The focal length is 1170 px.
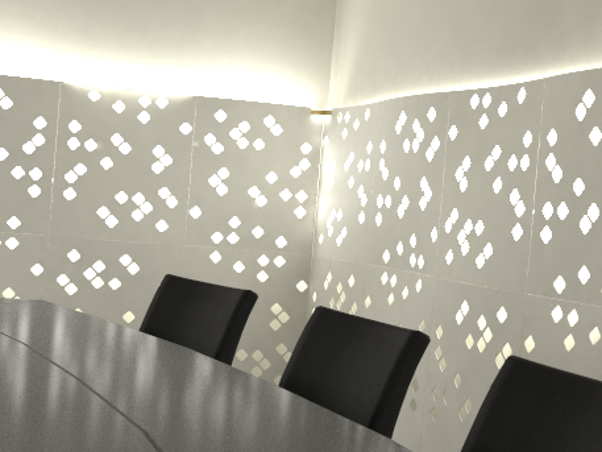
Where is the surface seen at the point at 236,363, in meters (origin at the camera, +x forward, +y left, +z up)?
(5.16, 0.29, -0.61)

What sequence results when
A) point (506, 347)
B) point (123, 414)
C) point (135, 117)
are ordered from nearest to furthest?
1. point (123, 414)
2. point (506, 347)
3. point (135, 117)

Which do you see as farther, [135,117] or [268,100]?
[268,100]

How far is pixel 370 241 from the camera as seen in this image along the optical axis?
15.4 feet

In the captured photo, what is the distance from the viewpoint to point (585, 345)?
3325mm

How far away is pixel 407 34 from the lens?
4.68 meters

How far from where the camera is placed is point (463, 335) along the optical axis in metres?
3.92

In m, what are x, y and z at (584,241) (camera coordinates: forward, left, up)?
(3.36, -0.79, -0.04)

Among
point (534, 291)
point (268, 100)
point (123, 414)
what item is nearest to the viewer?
point (123, 414)

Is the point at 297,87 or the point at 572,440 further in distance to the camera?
the point at 297,87

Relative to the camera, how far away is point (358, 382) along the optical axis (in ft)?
7.39

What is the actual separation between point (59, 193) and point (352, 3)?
5.09 ft

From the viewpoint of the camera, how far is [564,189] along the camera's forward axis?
345cm

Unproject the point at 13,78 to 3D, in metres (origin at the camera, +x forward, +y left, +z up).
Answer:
(4.75, 1.19, 0.61)

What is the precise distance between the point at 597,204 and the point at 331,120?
6.74ft

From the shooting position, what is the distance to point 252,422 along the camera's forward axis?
64.5 inches

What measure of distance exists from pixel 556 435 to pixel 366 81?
343 cm

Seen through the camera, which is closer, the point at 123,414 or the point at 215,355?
the point at 123,414

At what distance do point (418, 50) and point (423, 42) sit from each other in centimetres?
5

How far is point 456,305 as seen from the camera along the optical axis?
3966mm

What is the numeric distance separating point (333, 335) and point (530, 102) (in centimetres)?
154

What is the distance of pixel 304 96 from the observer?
5378mm

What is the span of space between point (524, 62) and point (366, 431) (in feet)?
7.91
